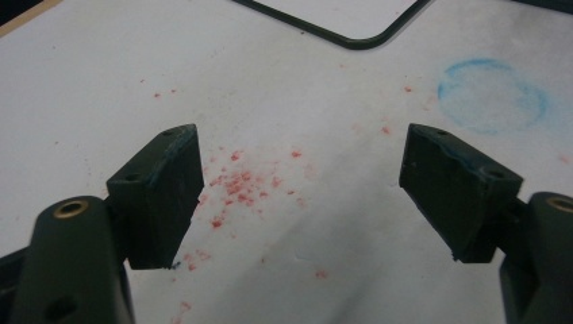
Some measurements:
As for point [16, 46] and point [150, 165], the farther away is point [16, 46].
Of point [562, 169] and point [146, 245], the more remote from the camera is point [562, 169].
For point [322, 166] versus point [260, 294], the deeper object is point [322, 166].
